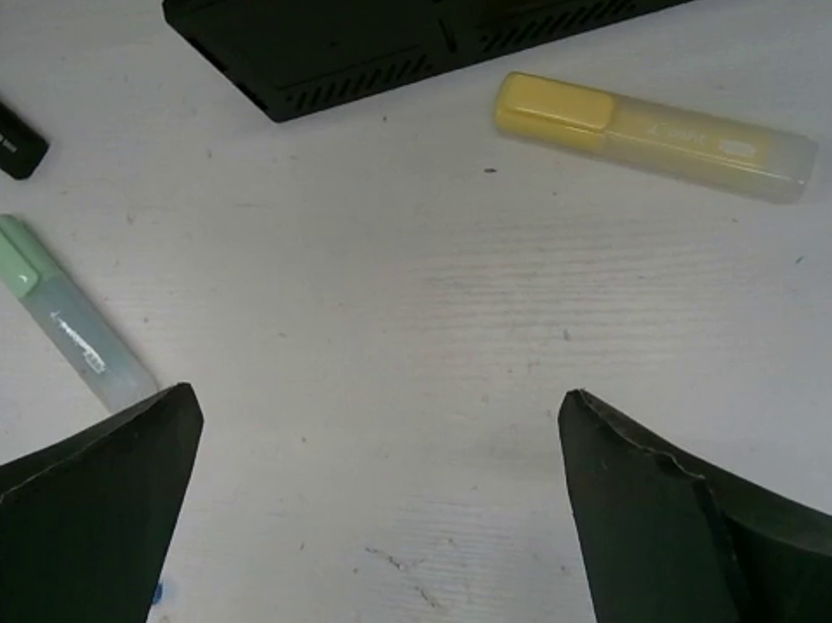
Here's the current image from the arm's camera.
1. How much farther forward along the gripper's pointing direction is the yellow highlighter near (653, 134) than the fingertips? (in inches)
about 5.3 in
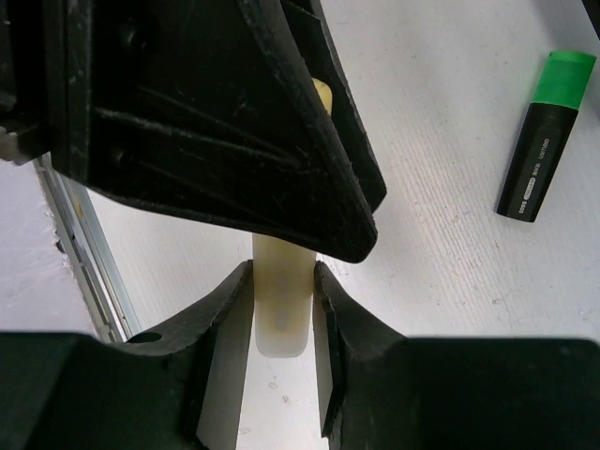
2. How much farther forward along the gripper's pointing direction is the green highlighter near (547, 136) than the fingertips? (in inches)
about 4.2 in
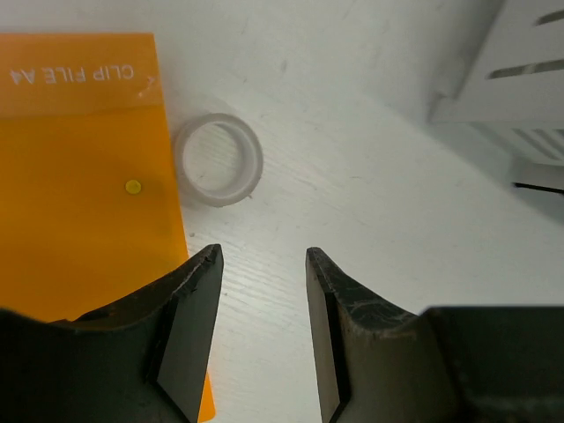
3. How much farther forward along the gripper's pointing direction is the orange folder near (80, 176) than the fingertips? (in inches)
about 1.6 in
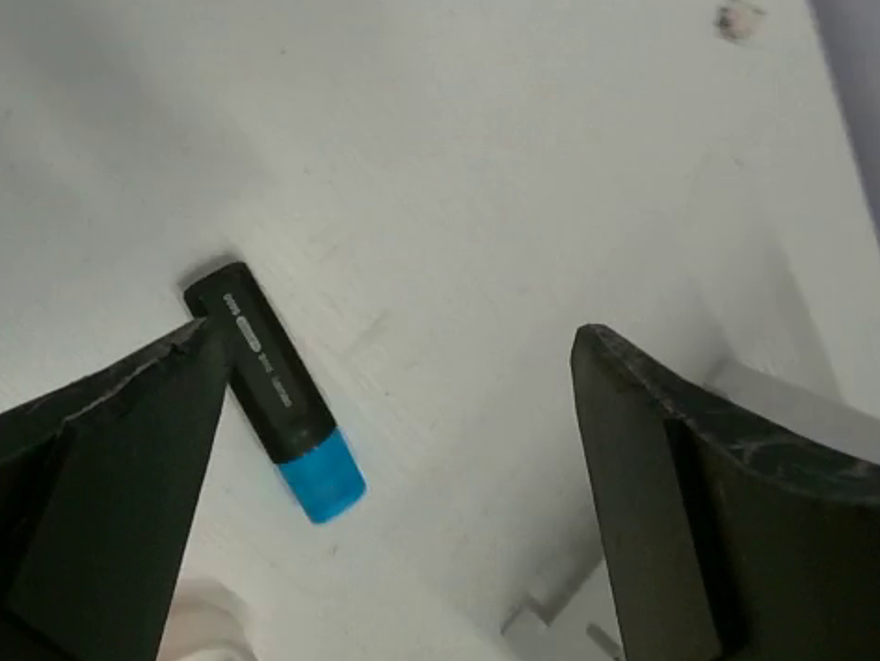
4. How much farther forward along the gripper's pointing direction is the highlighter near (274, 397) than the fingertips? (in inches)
about 1.6 in
